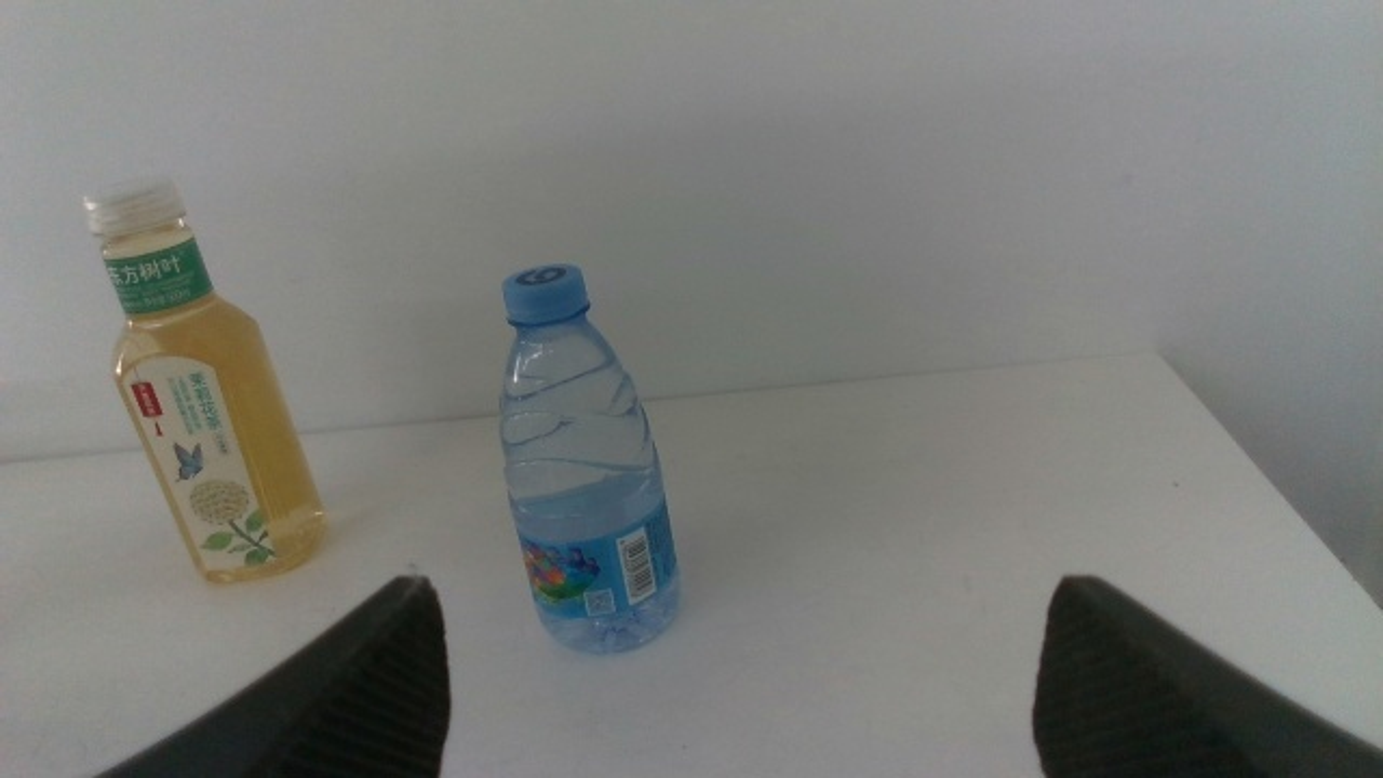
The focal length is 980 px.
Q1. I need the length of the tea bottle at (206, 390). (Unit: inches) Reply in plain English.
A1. In the real world, the longest dimension of the tea bottle at (206, 390) is about 7.9in.

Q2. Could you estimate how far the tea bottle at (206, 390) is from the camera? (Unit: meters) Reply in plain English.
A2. From the lens, the tea bottle at (206, 390) is about 0.470m away.

